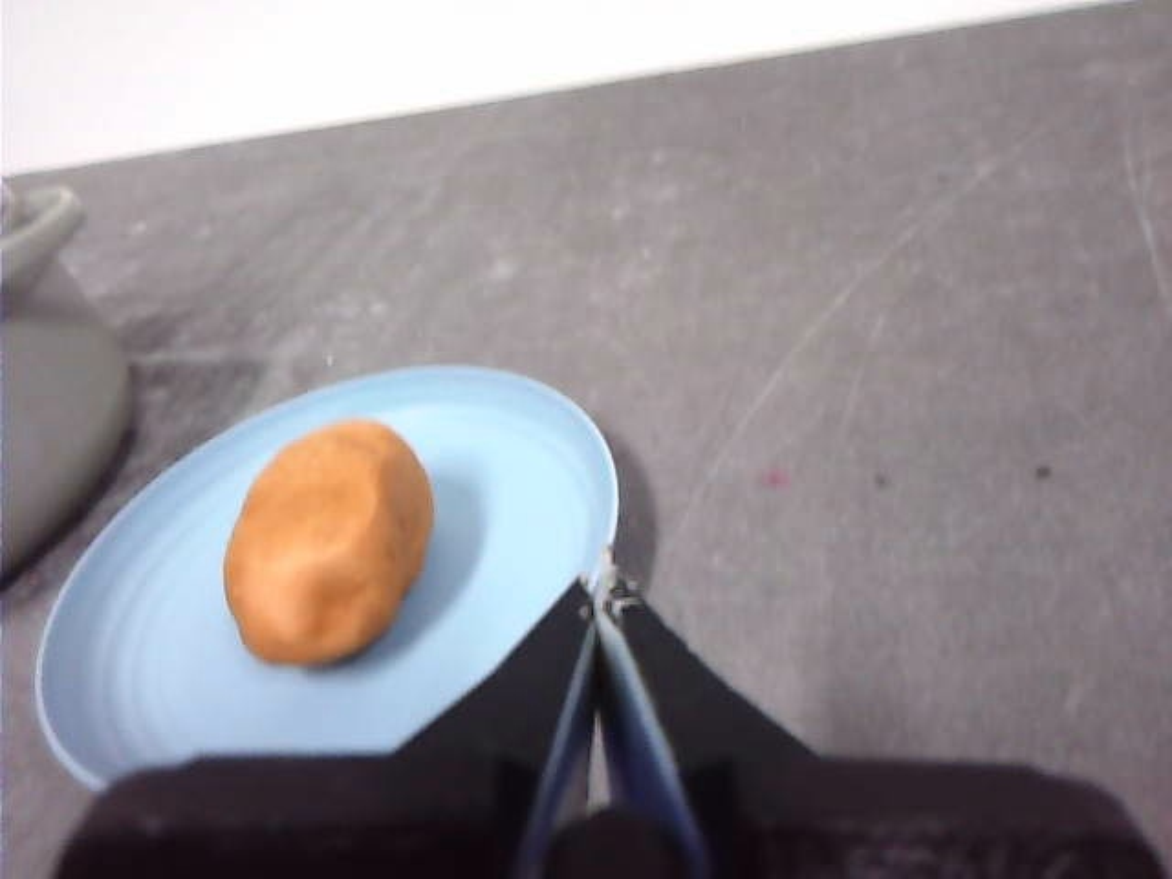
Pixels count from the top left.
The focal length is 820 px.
Measure the width of the potato from the image.
A) 5.8 centimetres
B) 61.4 centimetres
C) 27.9 centimetres
D) 12.7 centimetres
=> A
Please compute the straight-line distance between the potato near x=332, y=539 and the plate near x=533, y=477.
A) 9.7 centimetres
B) 15.8 centimetres
=> A
How far into the scene is the potato, counting from the camera?
A) 16.2 centimetres
B) 24.5 centimetres
=> B
